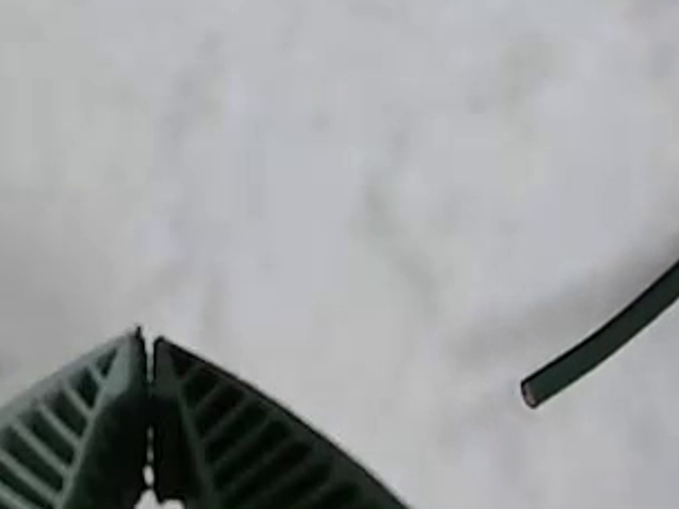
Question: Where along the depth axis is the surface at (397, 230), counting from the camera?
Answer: 0.169 m

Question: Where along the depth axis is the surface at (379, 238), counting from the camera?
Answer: 0.169 m

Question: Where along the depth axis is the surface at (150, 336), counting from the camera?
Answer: 0.164 m

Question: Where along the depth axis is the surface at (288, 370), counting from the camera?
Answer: 0.165 m

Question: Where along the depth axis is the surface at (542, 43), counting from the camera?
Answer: 0.174 m

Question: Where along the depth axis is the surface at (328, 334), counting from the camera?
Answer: 0.166 m

